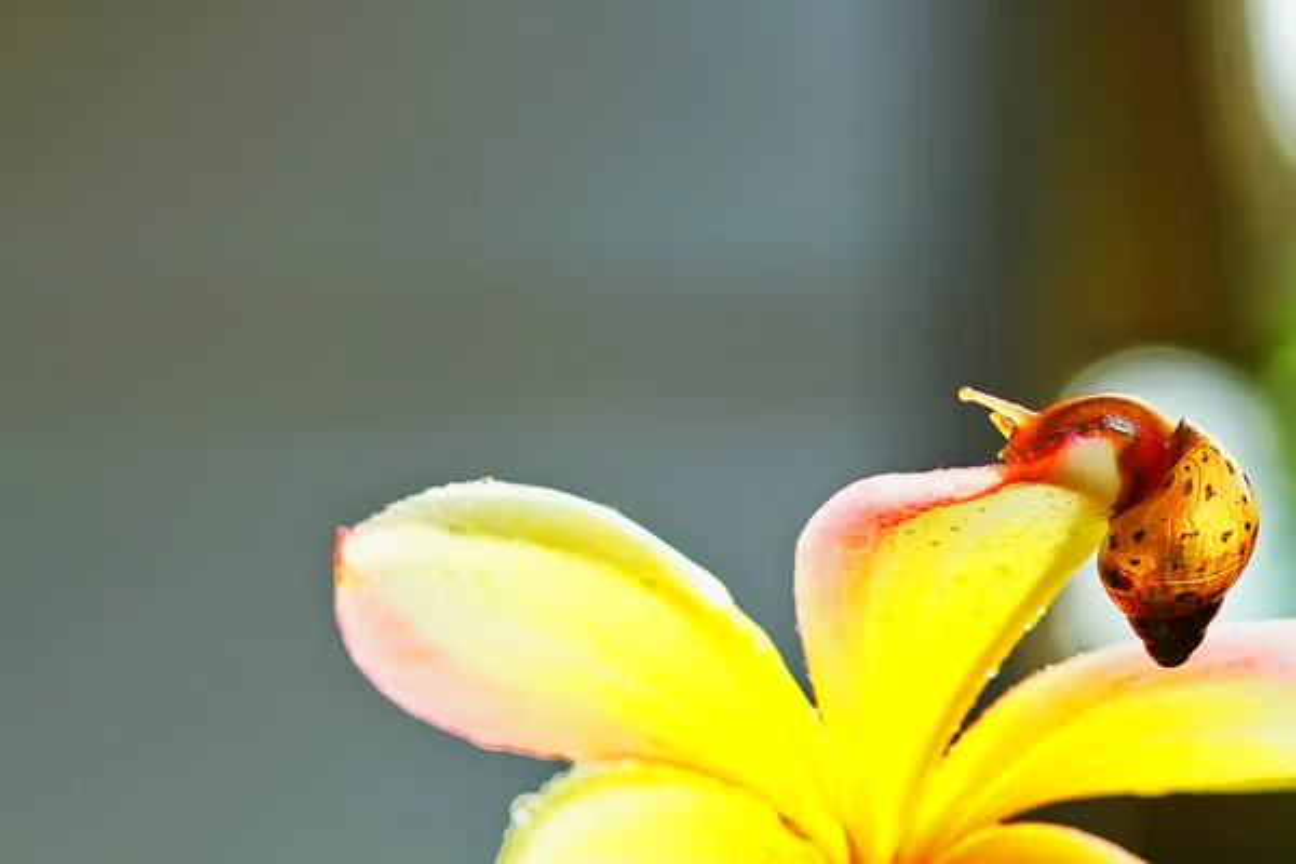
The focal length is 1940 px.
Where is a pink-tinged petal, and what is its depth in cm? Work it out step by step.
Position in the image: (573, 642)
Edge pixels: (340, 543), (824, 750)
Apparent size = sqrt((824 - 340)**2 + (750 - 543)**2) = 526 px
Real size ~ 3.5 cm
Distance from the camera = focal length * real size / apparent size = 1940 * 3.5 / 526 = 12.9 cm
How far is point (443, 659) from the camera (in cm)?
12.9
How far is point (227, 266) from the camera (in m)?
0.165
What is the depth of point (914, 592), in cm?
13.1
